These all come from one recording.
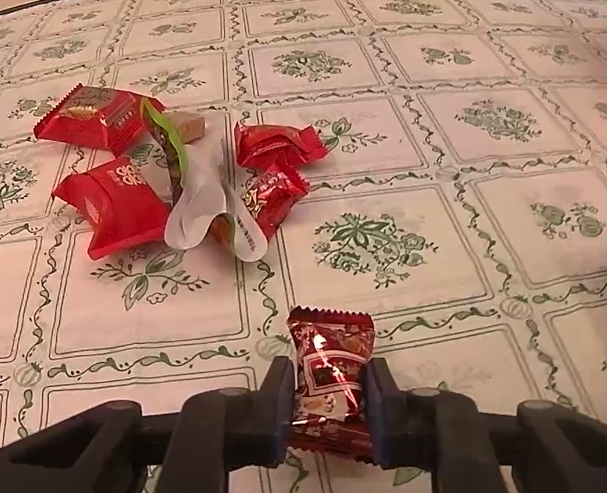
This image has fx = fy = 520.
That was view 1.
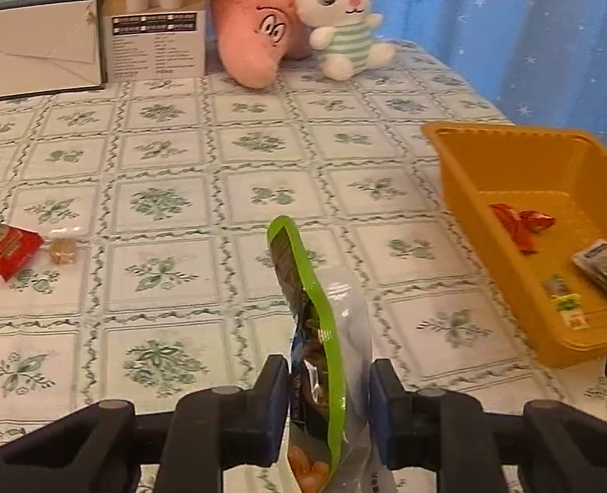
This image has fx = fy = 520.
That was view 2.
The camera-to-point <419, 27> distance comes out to 0.897 meters.
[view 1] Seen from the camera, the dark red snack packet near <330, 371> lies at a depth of 0.144 meters.
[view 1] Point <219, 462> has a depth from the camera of 0.075 meters.
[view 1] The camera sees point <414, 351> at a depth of 0.189 meters.
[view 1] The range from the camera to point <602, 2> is 0.455 meters.
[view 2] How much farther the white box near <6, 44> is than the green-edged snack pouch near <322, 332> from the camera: 0.402 meters.
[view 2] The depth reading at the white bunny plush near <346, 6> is 0.615 meters.
